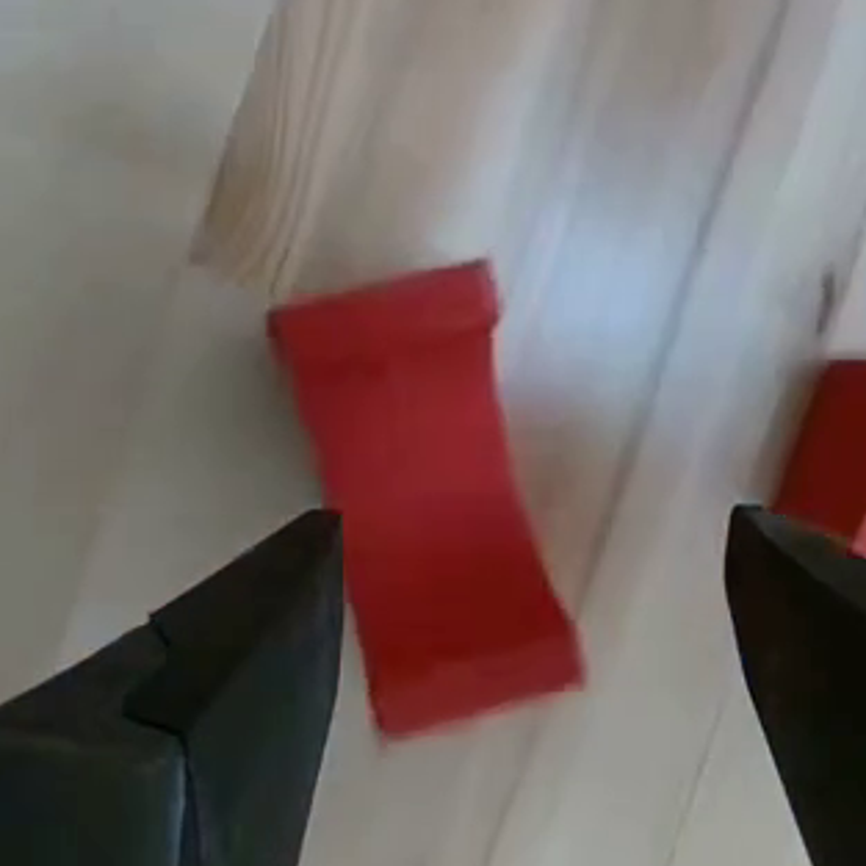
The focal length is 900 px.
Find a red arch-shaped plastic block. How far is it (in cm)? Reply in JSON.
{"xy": [424, 496], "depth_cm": 12.6}
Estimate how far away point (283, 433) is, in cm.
14.1
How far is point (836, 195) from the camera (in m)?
0.149
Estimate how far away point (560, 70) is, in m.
0.142
